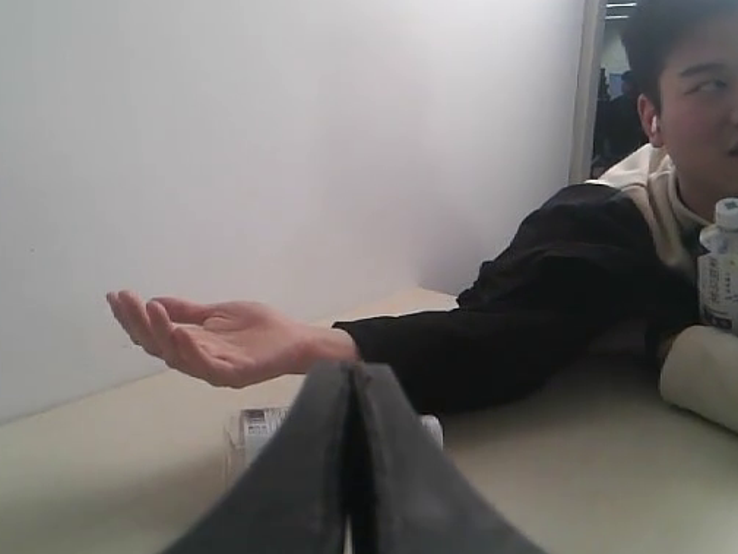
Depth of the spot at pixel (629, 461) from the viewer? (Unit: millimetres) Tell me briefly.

From where the picture was taken, the spot at pixel (629, 461) is about 664 mm away.

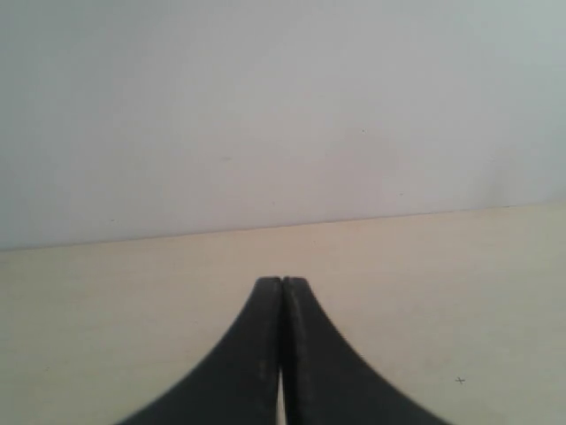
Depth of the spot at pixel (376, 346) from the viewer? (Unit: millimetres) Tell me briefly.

From where the picture was taken, the spot at pixel (376, 346) is about 459 mm away.

